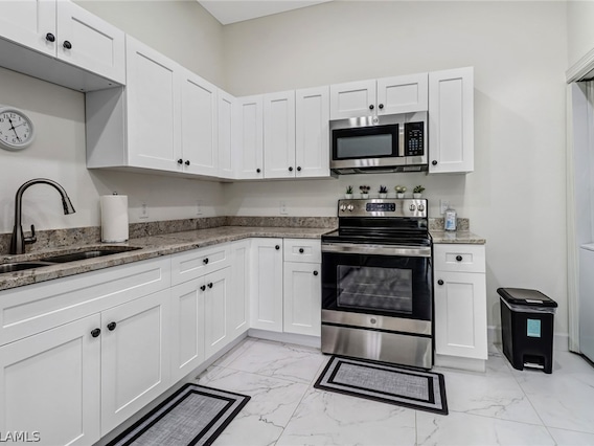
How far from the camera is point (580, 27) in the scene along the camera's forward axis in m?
2.30

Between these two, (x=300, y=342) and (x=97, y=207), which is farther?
(x=300, y=342)

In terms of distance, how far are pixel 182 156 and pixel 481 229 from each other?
2522 millimetres

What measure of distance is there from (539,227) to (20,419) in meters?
3.38

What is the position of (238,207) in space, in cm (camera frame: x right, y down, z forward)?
(-63, -17, 352)

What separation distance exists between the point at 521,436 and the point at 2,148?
9.81ft

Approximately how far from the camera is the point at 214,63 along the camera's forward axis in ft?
11.2

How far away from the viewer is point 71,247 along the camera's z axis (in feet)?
6.17

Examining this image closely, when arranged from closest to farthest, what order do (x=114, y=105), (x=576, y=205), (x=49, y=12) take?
(x=49, y=12) < (x=114, y=105) < (x=576, y=205)

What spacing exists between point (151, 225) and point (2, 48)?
136 cm

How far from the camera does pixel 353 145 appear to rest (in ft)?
8.70

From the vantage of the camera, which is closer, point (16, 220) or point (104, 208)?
point (16, 220)

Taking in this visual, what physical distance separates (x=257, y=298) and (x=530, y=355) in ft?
6.68

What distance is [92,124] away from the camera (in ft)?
6.71

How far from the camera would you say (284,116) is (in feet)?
9.60

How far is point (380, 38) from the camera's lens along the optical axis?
300 centimetres

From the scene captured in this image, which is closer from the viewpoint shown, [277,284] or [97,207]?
[97,207]

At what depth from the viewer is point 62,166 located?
6.36 feet

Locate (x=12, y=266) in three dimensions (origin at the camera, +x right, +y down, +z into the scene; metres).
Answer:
(-1.34, 0.20, 1.53)

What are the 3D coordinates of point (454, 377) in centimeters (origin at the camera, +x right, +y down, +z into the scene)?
(106, 104, 216)

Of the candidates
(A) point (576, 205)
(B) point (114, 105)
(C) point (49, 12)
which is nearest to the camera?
(C) point (49, 12)

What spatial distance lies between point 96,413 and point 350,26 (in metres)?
3.49

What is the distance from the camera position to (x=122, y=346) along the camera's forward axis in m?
1.56
